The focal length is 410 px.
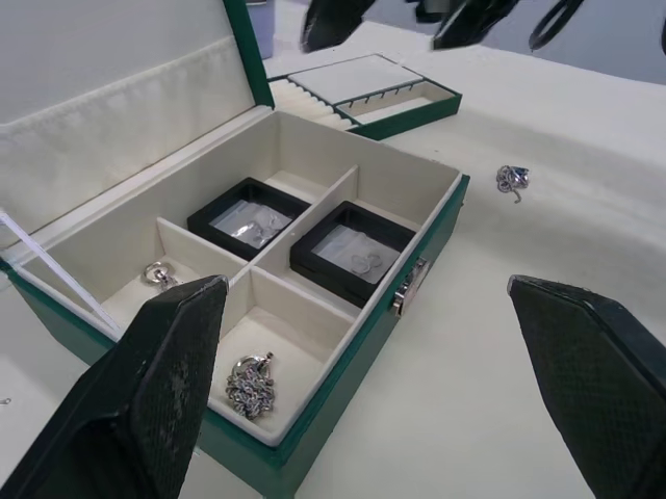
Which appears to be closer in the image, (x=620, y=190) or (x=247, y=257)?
(x=247, y=257)

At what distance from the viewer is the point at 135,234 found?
0.257 m

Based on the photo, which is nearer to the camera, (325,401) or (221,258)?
(325,401)

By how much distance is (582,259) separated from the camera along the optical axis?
31.1 cm

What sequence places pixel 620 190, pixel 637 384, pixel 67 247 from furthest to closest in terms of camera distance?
pixel 620 190 > pixel 67 247 > pixel 637 384

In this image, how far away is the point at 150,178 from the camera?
26.5cm

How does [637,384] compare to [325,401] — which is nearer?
[637,384]

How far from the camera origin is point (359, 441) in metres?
0.208

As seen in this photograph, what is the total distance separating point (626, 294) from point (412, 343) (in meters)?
0.164

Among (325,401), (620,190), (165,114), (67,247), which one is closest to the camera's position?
(325,401)

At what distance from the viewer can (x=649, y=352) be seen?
6.3cm

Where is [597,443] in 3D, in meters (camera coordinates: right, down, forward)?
(0.045, 0.033, 0.069)

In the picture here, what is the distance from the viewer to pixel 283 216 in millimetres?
312

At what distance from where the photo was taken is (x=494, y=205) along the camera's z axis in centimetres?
35.7

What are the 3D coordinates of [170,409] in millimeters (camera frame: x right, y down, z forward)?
(-27, 27, 67)

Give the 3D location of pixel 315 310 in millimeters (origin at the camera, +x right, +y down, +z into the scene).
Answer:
(-10, 34, 223)

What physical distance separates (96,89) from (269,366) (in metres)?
0.201

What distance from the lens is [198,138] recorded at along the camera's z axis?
0.314 m

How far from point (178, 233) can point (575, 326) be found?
0.230 meters

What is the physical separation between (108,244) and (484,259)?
256 millimetres

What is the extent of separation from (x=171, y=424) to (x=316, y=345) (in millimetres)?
175

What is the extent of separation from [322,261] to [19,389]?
18.1 centimetres

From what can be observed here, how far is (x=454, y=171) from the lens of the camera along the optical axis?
0.944 feet
